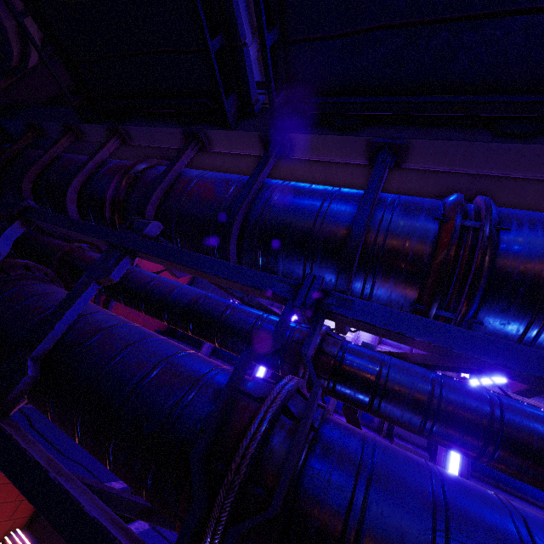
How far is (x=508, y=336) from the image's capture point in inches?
99.8

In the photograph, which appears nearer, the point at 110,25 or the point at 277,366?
the point at 277,366

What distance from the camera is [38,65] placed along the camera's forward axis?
26.4 ft

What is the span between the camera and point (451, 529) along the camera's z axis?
1712mm

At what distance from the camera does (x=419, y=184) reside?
3.60 meters

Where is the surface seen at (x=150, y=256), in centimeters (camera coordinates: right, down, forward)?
(-143, -18, 320)

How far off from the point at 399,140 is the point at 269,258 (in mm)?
2060

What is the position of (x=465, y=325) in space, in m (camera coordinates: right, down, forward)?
(1.87, 0.52, 2.63)

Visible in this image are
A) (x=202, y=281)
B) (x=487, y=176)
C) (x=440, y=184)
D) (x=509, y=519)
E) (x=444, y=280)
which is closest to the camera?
(x=509, y=519)

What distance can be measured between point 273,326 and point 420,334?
1796 millimetres

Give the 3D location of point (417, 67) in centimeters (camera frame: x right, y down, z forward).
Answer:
(158, -221, 294)

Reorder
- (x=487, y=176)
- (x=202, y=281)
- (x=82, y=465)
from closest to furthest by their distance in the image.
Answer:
1. (x=487, y=176)
2. (x=82, y=465)
3. (x=202, y=281)

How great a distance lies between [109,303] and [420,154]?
5.93 m

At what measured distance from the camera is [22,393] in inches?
105

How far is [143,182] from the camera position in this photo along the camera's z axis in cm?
446

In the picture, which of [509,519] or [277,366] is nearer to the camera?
[509,519]

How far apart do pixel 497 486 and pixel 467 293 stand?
8.07 m

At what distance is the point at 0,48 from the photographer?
576cm

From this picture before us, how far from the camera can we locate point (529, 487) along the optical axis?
7.01m

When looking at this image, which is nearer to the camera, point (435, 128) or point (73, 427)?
point (73, 427)

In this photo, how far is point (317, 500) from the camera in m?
1.86

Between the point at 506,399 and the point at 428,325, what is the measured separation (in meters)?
1.45

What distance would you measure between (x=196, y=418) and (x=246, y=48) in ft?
14.7
